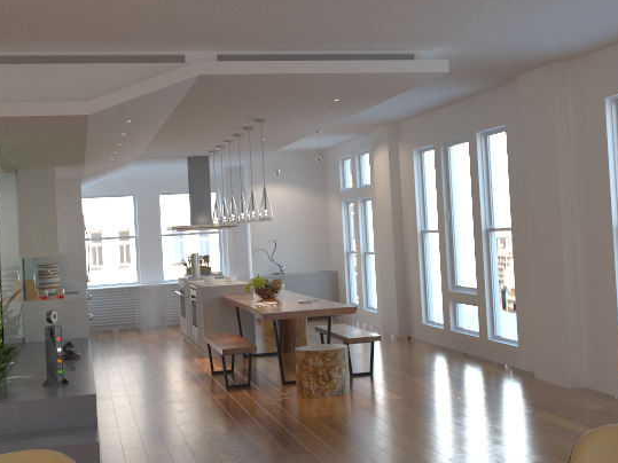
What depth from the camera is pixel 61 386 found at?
7.72 metres

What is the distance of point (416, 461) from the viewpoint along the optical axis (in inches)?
243

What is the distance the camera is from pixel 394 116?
11.9 meters

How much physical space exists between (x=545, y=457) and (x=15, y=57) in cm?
425

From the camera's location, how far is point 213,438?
23.9ft

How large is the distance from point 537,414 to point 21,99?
4214 millimetres

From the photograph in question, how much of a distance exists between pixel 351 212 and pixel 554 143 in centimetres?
758

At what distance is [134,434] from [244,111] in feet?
10.2

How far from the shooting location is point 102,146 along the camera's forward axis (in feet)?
31.9

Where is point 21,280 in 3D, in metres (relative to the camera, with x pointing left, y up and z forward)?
(3.13, -0.53, 11.35)

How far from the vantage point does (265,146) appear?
13.1 meters

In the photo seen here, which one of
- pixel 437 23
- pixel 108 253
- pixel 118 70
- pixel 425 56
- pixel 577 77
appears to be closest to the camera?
pixel 437 23

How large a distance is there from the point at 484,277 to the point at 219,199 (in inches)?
295

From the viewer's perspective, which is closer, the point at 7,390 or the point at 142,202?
the point at 7,390

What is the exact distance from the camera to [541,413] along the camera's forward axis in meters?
7.39

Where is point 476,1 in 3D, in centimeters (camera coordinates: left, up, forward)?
(-97, 133, 581)

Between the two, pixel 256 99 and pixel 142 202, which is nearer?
pixel 256 99

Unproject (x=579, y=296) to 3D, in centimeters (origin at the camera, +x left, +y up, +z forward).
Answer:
(-225, -54, 834)

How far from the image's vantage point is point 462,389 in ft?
28.4

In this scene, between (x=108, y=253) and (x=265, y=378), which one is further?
(x=108, y=253)

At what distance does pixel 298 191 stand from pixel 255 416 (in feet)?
29.2

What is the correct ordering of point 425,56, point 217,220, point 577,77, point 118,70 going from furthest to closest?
point 217,220
point 577,77
point 425,56
point 118,70

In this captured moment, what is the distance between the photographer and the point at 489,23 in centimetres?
648
